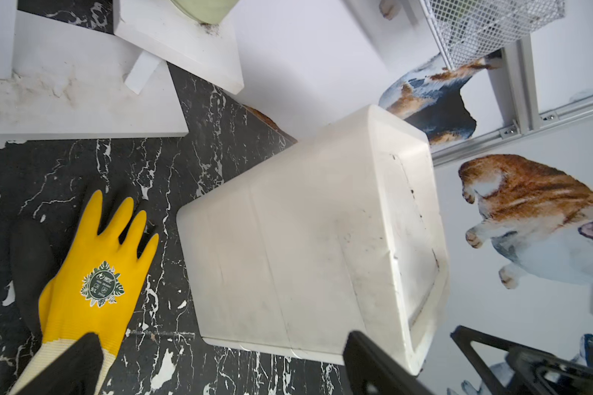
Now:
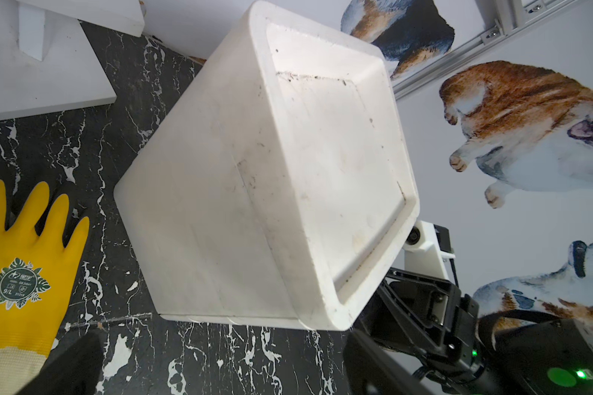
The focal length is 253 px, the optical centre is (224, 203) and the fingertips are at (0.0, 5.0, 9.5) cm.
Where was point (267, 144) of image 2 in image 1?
[368, 211]
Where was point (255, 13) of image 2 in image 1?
[368, 113]
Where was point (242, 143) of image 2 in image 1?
[343, 206]
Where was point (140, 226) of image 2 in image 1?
[203, 251]
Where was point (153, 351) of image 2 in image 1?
[193, 372]
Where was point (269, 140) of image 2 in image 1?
[371, 209]
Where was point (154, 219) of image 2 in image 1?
[224, 247]
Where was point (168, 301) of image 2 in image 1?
[218, 325]
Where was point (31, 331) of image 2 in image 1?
[106, 330]
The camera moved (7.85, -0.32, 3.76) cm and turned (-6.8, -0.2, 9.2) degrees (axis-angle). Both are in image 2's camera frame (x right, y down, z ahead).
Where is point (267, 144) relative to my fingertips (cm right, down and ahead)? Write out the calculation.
In image 1: (368, 211)
Lens distortion: small
With the camera's turn undone = (368, 211) rotated by (6.8, 0.2, -9.2) degrees = (367, 158)
Parallax in x = 367 - 267 = 100 px
Pixels from centre = 367 - 224 = 143 px
Depth = (focal length * move right - pixels from centre * move ahead) / parallax = (253 * 7.85 - 143 * 3.76) / 100 = (1986.05 - 537.68) / 100 = 1448.37 / 100 = 14.5 cm
Right of the camera ≈ 2.5 cm
Down from the camera ≈ -3.2 cm
From the fingertips = (right, down, depth) - fingertips = (2.5, -3.2, 14.5) - (0.0, 5.0, 9.5) = (2.5, -8.2, 5.0) cm
Between the fingers? no
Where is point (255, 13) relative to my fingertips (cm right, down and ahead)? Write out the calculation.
In image 1: (368, 113)
Lens distortion: small
With the camera's turn undone = (368, 113) rotated by (6.8, 0.2, -9.2) degrees = (358, 54)
Parallax in x = 358 - 255 = 103 px
Pixels from centre = 358 - 224 = 134 px
Depth = (focal length * move right - pixels from centre * move ahead) / parallax = (253 * 7.85 - 134 * 3.76) / 103 = (1986.05 - 503.84) / 103 = 1482.21 / 103 = 14.4 cm
Right of the camera ≈ 1.8 cm
Down from the camera ≈ -10.1 cm
From the fingertips = (right, down, depth) - fingertips = (1.8, -10.1, 14.4) - (0.0, 5.0, 9.5) = (1.8, -15.1, 4.9) cm
Between the fingers? no
